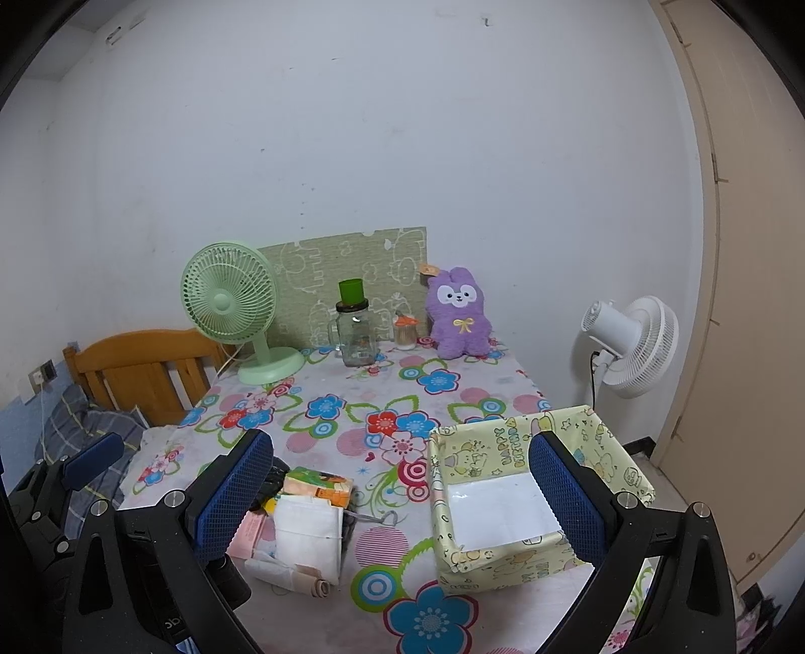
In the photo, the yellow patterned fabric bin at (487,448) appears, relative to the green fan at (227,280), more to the right.
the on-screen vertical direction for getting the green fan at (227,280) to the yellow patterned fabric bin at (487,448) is down
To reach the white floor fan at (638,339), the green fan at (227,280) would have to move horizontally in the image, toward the right.
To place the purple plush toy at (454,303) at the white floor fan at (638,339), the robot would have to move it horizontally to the right in the image.
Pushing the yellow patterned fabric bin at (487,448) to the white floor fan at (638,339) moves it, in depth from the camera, farther
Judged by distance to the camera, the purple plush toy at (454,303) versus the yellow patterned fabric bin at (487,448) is farther.
